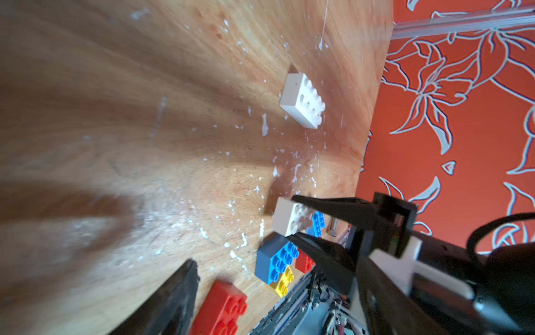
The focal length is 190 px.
The fingertips would draw even with the white lego brick located at (301, 102) after a forward move of 12.3 cm.
The lateral and vertical move bringing the gripper in line with the white lego brick located at (301, 102) is 3.0 cm to the right and 5.4 cm up.
Laterally, the blue brick located at (277, 254) lies away from the gripper tips by 0.8 cm to the right.
The blue brick located at (277, 254) appears at a camera distance of 20.8 cm.
